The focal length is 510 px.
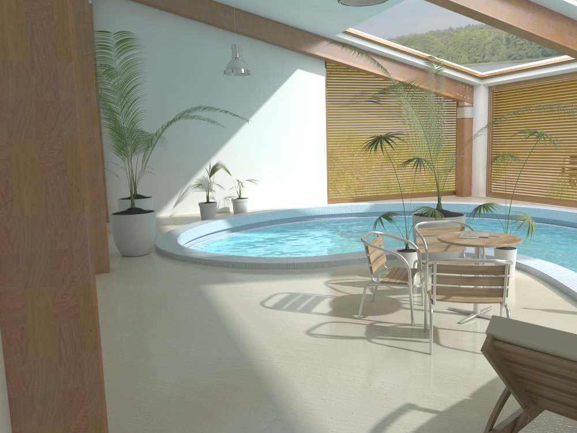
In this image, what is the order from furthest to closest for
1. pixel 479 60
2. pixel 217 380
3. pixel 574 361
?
pixel 479 60, pixel 217 380, pixel 574 361

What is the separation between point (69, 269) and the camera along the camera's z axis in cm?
178

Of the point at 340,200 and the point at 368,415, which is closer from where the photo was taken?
the point at 368,415

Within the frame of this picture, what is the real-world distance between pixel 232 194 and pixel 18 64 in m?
10.9

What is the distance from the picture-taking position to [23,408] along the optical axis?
179cm

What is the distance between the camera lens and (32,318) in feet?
5.77

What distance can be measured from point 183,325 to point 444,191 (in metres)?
12.0

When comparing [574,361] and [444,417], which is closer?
[574,361]

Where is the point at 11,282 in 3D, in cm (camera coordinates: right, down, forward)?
(-93, 22, 173)

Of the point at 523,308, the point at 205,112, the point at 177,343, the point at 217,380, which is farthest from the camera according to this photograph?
the point at 205,112

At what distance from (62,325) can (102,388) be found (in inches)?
13.7

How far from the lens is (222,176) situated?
40.6 feet

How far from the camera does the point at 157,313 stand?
4959 millimetres

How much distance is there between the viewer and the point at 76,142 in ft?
5.71

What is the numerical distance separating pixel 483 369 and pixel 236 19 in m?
10.2

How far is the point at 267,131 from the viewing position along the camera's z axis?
12605 millimetres

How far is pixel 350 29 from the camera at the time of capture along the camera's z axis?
12.2 metres

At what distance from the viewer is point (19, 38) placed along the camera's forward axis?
165 cm

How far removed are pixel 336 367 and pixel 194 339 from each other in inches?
50.4

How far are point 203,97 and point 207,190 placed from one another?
2.17 metres

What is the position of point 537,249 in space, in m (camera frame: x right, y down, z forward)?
(4.14, 0.55, 8.49)

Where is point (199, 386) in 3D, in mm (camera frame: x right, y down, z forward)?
(-590, 1131, 3406)

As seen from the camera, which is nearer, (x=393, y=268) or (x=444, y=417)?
(x=444, y=417)
